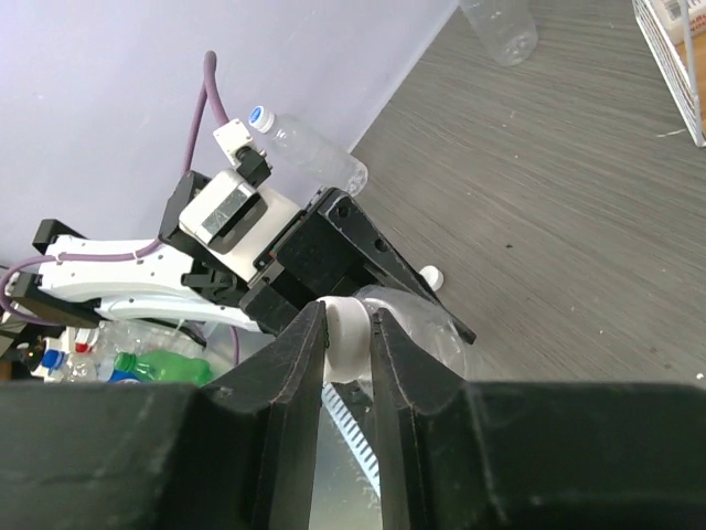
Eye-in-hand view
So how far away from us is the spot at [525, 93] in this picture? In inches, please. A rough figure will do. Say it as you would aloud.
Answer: twenty-two inches
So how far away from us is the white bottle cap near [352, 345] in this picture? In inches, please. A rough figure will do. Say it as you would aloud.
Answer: six inches
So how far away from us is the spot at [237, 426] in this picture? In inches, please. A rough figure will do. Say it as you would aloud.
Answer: two inches
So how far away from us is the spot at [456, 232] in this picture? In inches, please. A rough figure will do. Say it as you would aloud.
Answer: twenty-two inches
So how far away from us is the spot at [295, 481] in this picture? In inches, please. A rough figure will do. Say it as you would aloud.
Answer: four inches
